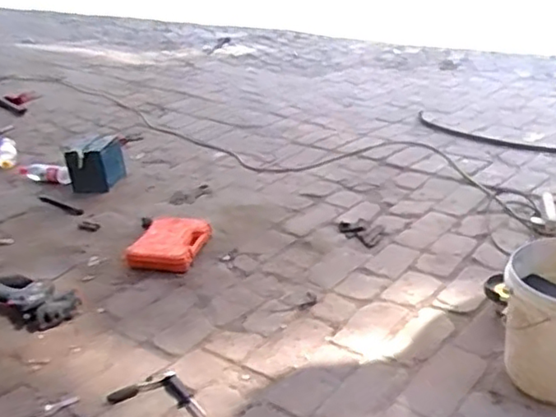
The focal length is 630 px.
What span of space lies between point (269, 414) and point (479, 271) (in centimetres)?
76.2

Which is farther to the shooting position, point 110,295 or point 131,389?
point 110,295

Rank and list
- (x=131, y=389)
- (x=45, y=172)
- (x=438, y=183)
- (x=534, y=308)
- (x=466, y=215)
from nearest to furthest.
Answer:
(x=534, y=308) → (x=131, y=389) → (x=466, y=215) → (x=438, y=183) → (x=45, y=172)

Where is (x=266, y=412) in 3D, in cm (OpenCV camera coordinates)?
(-2.5, 43.0, 131.4)

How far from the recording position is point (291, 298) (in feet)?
5.52

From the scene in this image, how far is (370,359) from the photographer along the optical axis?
1422mm

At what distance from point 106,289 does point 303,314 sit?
0.60m

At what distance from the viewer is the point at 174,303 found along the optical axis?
5.616 ft

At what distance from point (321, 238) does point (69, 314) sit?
781mm

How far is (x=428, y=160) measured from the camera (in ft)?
8.20

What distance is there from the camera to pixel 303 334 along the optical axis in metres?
1.54

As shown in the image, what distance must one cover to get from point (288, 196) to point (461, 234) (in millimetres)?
669

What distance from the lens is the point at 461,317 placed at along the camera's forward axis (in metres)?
1.54

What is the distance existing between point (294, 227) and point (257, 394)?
0.79 meters

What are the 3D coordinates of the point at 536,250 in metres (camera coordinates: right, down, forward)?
(0.556, 0.090, 1.328)

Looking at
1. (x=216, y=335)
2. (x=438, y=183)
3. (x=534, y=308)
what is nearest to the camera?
(x=534, y=308)

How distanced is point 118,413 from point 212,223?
90.5 cm

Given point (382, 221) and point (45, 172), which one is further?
point (45, 172)

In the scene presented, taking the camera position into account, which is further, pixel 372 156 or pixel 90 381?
pixel 372 156

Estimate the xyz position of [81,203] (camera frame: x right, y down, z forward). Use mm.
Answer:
(-764, -19, 2458)

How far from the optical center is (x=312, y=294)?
1685mm

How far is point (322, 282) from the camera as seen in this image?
174.8 centimetres

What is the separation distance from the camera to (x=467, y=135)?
280.8cm
